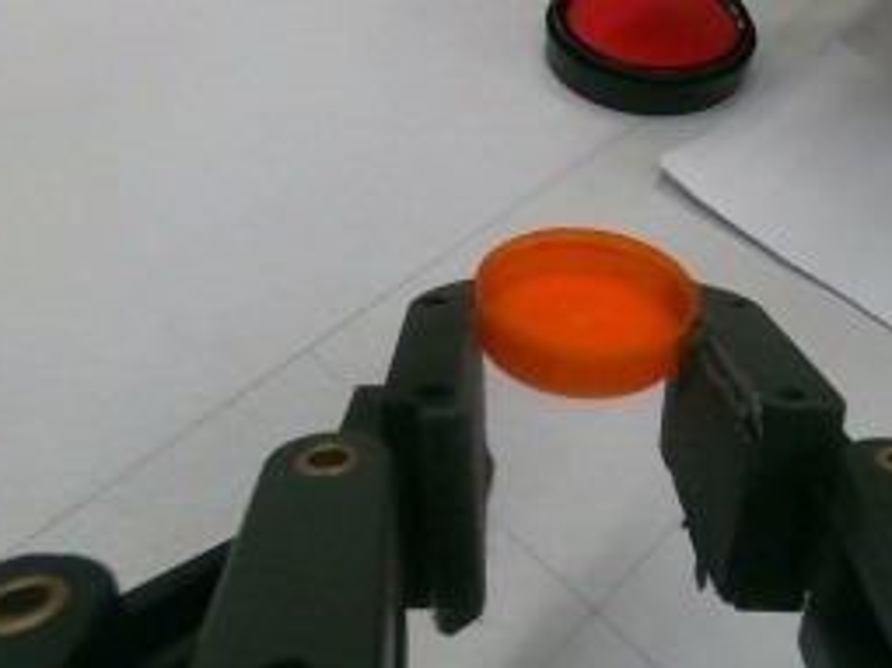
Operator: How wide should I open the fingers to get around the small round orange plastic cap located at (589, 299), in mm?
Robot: 31
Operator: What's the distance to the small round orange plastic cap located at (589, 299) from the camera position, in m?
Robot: 0.112
